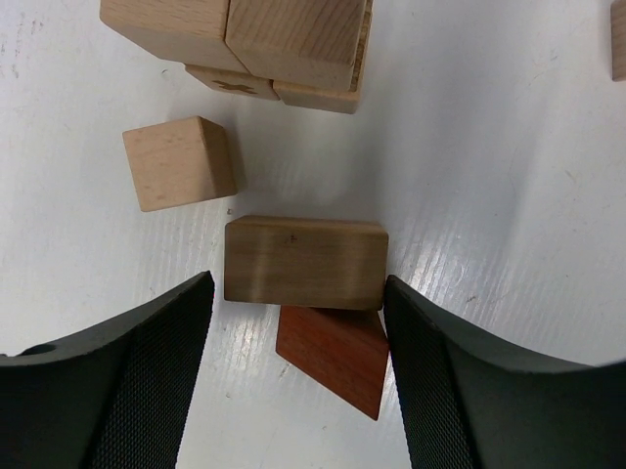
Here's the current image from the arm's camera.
<question>If the hand sits mid-frame, which side of it, right or left, has less room to spare because of the pale cube located at (180,162)?</question>
<answer>left</answer>
<question>A lid slides in horizontally and hides the reddish-brown block located at (333,357) only after hiding the pale cube located at (180,162). From which side of the image does it enter: left or right?</question>
<answer>left</answer>
